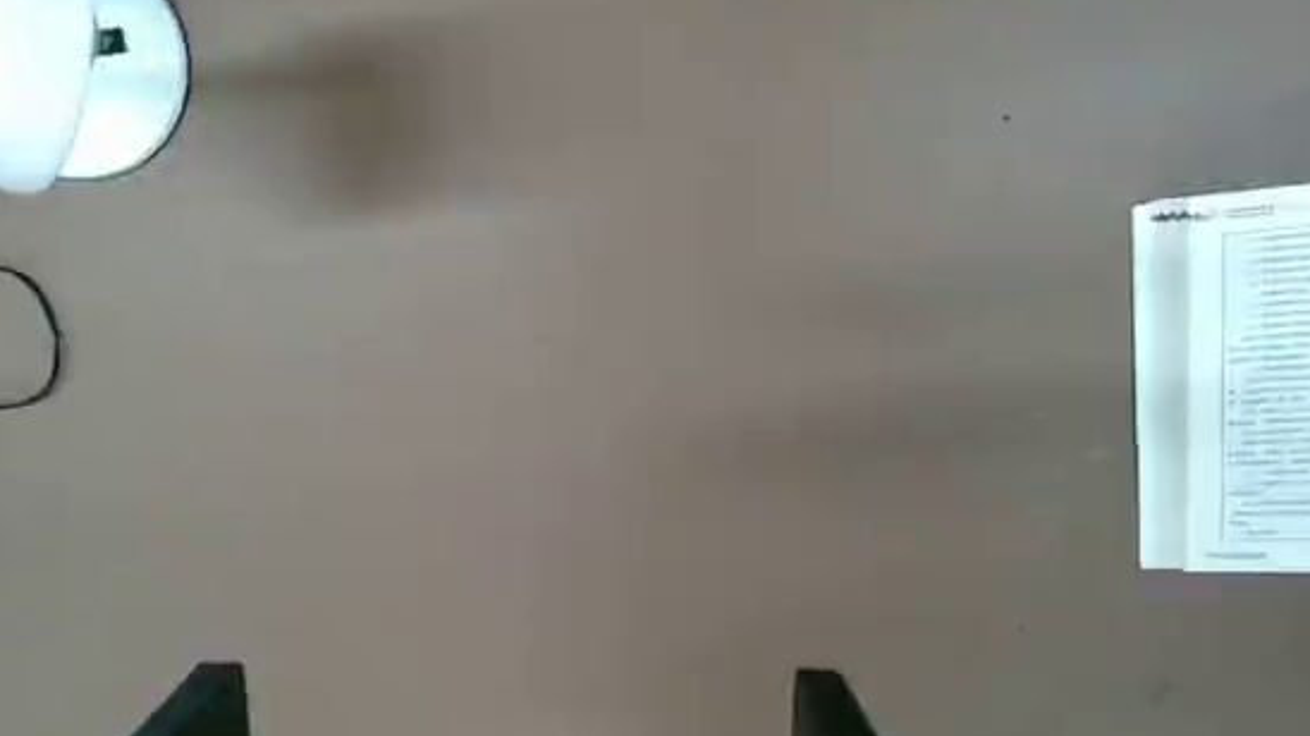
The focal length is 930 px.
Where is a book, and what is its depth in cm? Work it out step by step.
Position in the image: (1232, 266)
Edge pixels: (1233, 192), (1233, 569)
Size in pixels = 569 - 192 = 377 px
True size ≈ 23.8 cm
Distance from the camera = focal length * true size / size in pixels = 930 * 23.8 / 377 = 58.7 cm
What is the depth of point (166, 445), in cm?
62.4
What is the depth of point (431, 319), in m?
0.60
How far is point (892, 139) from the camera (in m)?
0.57
